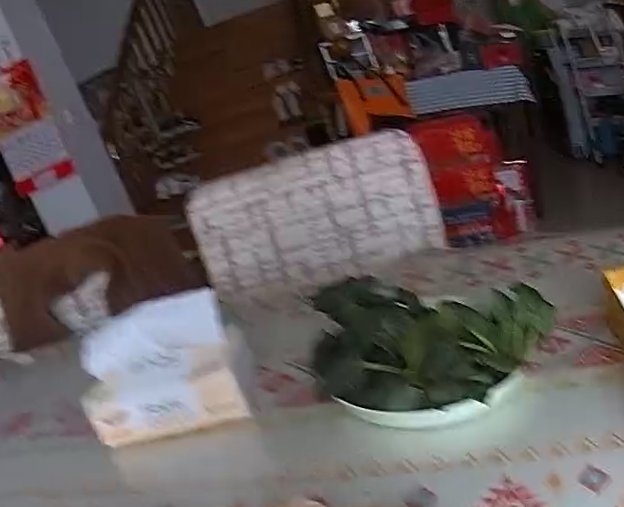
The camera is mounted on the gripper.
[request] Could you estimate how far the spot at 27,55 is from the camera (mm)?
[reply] About 2411 mm
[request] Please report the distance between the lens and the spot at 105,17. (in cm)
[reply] About 500.5 cm
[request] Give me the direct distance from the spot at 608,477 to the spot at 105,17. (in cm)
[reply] About 573.1 cm
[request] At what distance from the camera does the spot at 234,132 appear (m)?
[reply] About 3.798 m
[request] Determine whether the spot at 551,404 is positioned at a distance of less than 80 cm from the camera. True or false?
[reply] True
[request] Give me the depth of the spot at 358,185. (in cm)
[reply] About 93.7 cm
